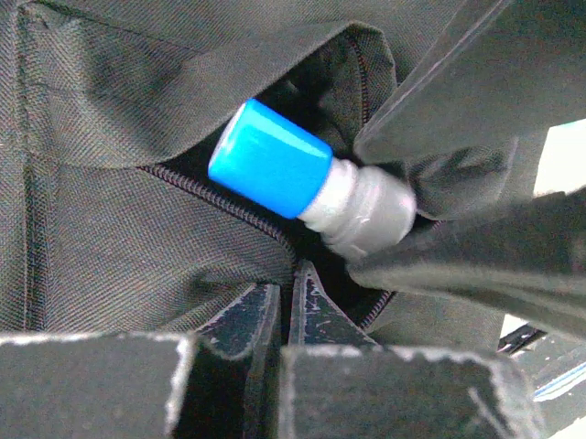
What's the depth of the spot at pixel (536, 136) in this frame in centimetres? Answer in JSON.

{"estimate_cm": 19.7}

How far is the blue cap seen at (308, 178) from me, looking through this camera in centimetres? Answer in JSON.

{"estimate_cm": 12.2}

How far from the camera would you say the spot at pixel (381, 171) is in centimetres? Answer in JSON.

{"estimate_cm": 13.1}

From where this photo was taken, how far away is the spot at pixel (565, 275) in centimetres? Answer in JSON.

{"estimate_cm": 5.9}

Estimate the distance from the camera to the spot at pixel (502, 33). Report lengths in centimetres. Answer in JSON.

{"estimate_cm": 8.6}

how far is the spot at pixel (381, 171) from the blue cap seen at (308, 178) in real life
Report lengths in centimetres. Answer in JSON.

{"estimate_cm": 2.7}

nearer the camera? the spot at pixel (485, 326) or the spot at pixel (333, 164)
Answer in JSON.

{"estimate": "spot at pixel (333, 164)"}

